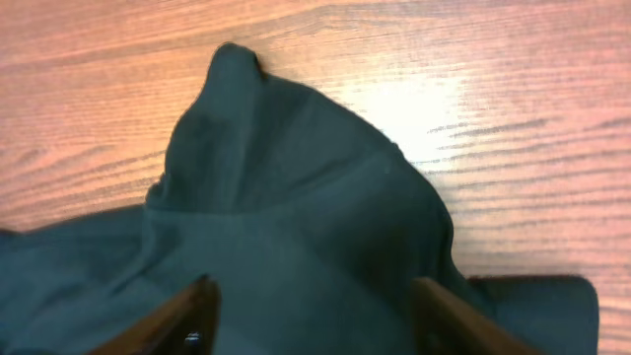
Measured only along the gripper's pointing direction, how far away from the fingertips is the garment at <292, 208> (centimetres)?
15 centimetres
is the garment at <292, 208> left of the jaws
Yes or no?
yes
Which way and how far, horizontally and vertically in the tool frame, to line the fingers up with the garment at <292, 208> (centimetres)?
left 2 centimetres; down 6 centimetres
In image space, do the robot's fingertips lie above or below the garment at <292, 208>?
below
